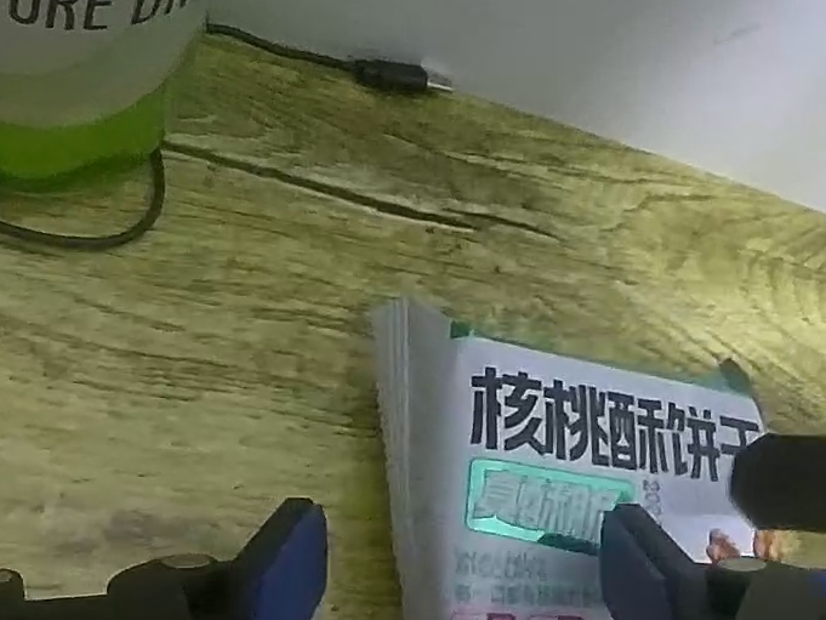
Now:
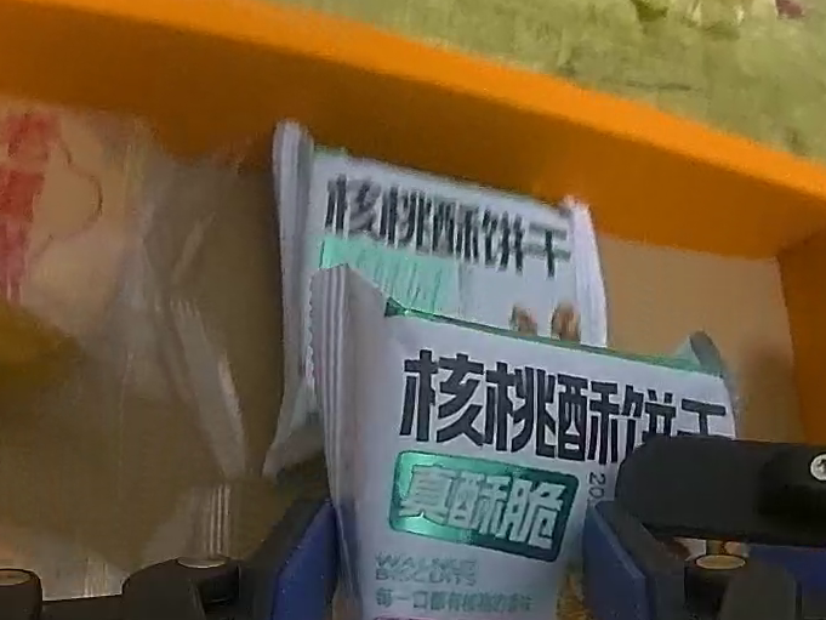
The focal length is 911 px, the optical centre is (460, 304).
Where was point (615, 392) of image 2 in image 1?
moved
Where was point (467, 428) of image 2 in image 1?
moved
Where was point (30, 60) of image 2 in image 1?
out of view
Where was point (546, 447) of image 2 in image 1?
moved
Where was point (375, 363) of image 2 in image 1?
moved
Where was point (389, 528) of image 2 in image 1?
moved
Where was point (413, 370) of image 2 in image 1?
moved
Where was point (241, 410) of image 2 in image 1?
out of view
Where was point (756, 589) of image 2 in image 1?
on the gripper
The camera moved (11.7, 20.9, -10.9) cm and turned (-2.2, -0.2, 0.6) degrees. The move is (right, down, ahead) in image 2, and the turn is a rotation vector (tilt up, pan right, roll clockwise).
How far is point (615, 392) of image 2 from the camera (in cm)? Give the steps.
Same point in image 1: it moved, so can't triangulate
Depth by eye: about 16.3 cm
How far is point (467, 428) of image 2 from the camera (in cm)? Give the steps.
Same point in image 1: it moved, so can't triangulate
Depth by eye: about 14.9 cm
